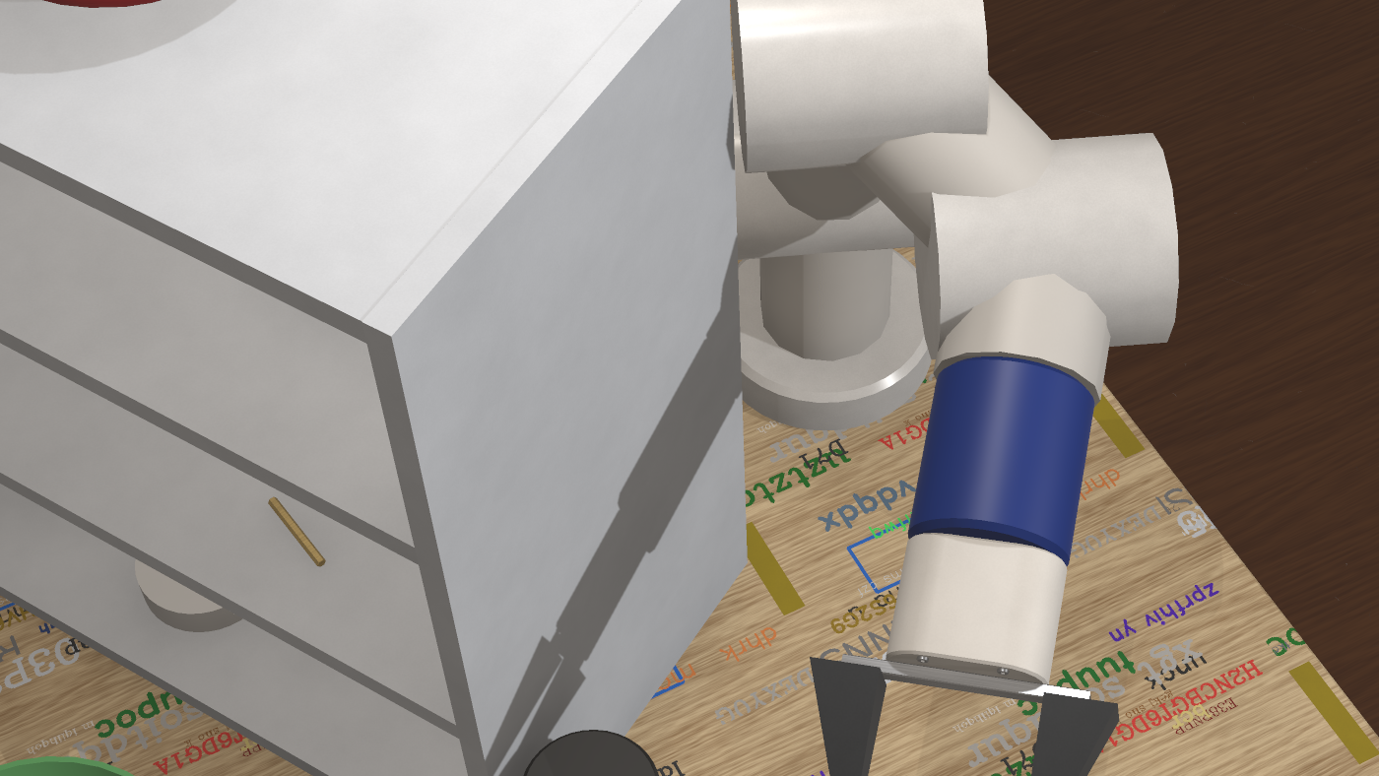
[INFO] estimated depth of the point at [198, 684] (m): 1.29
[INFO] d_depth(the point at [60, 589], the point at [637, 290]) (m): 0.29
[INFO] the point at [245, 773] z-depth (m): 1.27
